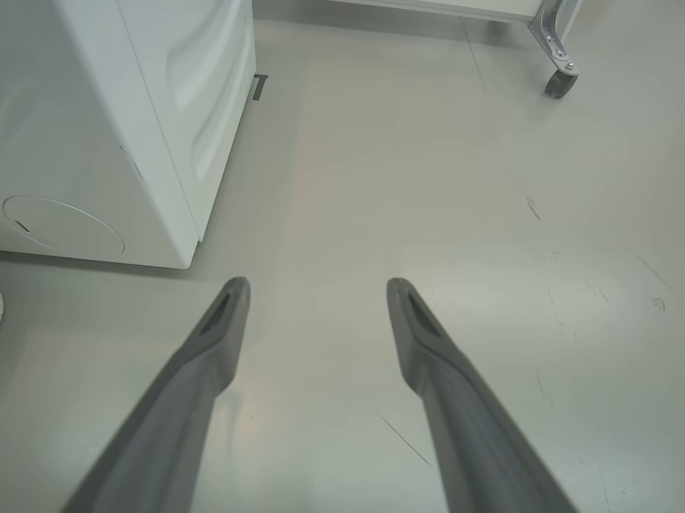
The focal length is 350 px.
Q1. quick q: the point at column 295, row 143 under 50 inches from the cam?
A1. yep

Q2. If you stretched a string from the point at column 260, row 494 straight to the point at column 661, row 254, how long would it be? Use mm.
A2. Straight line: 597 millimeters.

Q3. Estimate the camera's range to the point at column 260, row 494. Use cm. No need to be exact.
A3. 30 centimeters from the camera.

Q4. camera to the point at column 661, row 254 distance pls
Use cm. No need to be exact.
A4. The point at column 661, row 254 sits about 52 centimeters away.

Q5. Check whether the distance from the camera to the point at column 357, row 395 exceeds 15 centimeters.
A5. yep

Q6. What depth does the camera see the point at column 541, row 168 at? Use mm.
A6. 586 millimeters, roughly.

